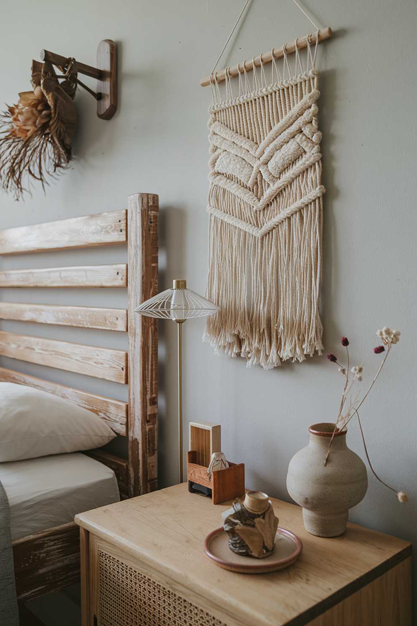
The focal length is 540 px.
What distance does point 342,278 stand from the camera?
4.33 ft

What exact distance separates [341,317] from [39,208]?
1.64 metres

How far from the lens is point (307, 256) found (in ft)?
4.45

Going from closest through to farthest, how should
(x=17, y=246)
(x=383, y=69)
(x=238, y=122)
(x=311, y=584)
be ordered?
(x=311, y=584), (x=383, y=69), (x=238, y=122), (x=17, y=246)

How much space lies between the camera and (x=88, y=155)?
2.11 m

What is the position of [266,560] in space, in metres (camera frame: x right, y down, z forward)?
(0.11, 0.49, 1.07)

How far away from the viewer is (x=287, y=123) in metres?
1.38

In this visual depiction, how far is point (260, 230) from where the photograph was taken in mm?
1461

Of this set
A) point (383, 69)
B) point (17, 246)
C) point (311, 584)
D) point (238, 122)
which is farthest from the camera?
point (17, 246)

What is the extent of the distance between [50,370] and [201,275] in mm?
1034

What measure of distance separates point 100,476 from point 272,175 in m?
1.05

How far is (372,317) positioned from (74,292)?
1.34 m

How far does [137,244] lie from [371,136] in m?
0.80

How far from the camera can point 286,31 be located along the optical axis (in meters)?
1.42

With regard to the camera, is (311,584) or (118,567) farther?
(118,567)

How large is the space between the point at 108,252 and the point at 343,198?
100 cm

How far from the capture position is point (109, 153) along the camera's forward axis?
6.60ft

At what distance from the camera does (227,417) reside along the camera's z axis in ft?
5.30

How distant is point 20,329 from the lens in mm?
2639

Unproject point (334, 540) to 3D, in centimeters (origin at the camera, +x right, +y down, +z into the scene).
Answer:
(27, 49, 117)

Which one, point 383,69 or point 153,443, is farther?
point 153,443

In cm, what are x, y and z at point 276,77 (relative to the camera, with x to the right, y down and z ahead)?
(18, -63, 144)

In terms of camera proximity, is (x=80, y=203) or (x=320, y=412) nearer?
(x=320, y=412)
